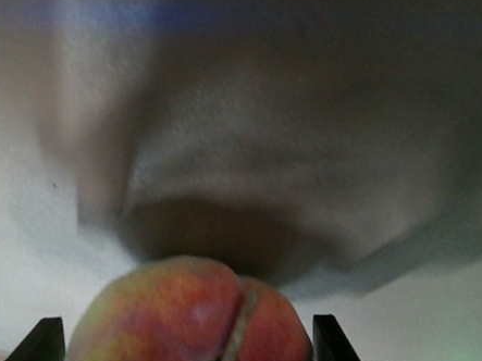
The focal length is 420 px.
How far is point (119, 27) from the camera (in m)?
0.07
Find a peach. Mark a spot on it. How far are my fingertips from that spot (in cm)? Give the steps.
Where the fingertips would meet: at (189, 323), depth: about 16.4 cm
Peach: at (186, 345), depth: about 12.0 cm
Ahead = object depth - fingertip depth = 12.0 - 16.4 = -4.4 cm
Right of the fingertips: about 0.2 cm
Down from the fingertips: about -1.0 cm
Distance = sqrt(ahead^2 + right^2 + down^2) = sqrt((-4.4)^2 + 0.2^2 + (-1.0)^2) = 4.5 cm
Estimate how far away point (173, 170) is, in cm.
10.6
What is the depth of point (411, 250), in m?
0.12
